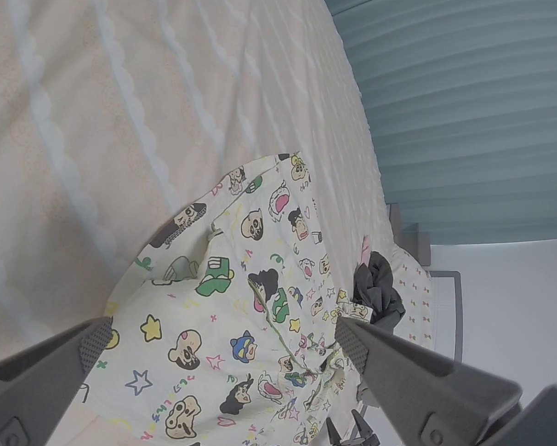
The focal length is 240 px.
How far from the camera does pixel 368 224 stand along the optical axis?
89.3 cm

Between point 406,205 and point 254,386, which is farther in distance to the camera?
point 406,205

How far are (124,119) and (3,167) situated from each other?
10.1cm

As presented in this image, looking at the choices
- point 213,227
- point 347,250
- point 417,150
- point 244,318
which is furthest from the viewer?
point 417,150

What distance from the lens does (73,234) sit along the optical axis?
4.89 inches

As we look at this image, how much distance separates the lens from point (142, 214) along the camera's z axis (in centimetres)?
17.2

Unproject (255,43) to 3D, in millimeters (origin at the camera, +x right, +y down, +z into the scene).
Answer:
(-24, -287, 322)

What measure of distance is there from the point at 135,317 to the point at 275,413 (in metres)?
0.323

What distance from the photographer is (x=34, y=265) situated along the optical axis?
101 millimetres

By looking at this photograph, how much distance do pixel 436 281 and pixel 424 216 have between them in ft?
1.668

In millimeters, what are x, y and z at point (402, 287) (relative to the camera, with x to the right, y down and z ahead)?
(669, 341, 1231)

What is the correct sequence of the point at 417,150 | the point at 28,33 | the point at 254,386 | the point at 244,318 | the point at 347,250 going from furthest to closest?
the point at 417,150 → the point at 347,250 → the point at 254,386 → the point at 244,318 → the point at 28,33

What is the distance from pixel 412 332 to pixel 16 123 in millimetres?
1459

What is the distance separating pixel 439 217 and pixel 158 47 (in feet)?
6.630

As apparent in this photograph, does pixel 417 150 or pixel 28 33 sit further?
pixel 417 150

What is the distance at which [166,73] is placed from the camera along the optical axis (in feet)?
0.618

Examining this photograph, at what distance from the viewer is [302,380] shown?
0.396 metres

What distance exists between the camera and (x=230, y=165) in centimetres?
26.3

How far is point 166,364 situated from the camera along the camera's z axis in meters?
0.177

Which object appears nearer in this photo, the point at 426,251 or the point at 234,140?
the point at 234,140

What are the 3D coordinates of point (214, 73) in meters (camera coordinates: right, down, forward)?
(-0.068, -0.176, 0.241)

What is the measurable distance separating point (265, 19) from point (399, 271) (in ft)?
4.293

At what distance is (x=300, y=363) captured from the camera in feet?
1.339
